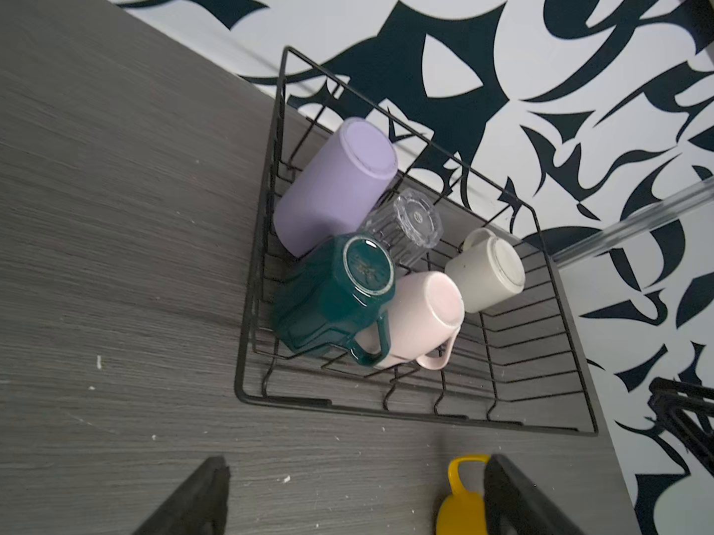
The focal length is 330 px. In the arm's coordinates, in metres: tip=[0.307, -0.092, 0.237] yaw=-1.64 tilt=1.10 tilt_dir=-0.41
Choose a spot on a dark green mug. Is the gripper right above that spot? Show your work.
Dark green mug: at (336, 291)
Going straight down, the gripper lands at: (187, 492)
Offset right in the picture ≈ 0.051 m
Offset up in the picture ≈ 0.118 m
Picture right, in the arm's axes = (cos(yaw), sin(yaw)) = (cos(-1.64), sin(-1.64)) = (-0.069, -0.998)
Picture up, in the arm's axes = (-sin(yaw), cos(yaw)) = (0.998, -0.069)
Move = offset right · picture right + offset up · picture up = 0.051 · (-0.069, -0.998) + 0.118 · (0.998, -0.069) = (0.114, -0.059) m
Goal = tip + move = (0.307, -0.092) + (0.114, -0.059) = (0.421, -0.151) m
Length of the move = √(0.114² + (-0.059)²) = 0.128 m
Lined up (within 0.02 m)? 0.128 ≥ 0.02, so no
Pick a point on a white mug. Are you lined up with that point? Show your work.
White mug: at (426, 308)
Going straight down, the gripper lands at: (187, 492)
Offset right in the picture ≈ 0.142 m
Offset up in the picture ≈ 0.129 m
Picture right, in the arm's axes = (cos(yaw), sin(yaw)) = (cos(-1.64), sin(-1.64)) = (-0.069, -0.998)
Picture up, in the arm's axes = (-sin(yaw), cos(yaw)) = (0.998, -0.069)
Move = offset right · picture right + offset up · picture up = 0.142 · (-0.069, -0.998) + 0.129 · (0.998, -0.069) = (0.119, -0.151) m
Goal = tip + move = (0.307, -0.092) + (0.119, -0.151) = (0.426, -0.243) m
Length of the move = √(0.119² + (-0.151)²) = 0.192 m
Lined up (within 0.02 m)? 0.192 ≥ 0.02, so no
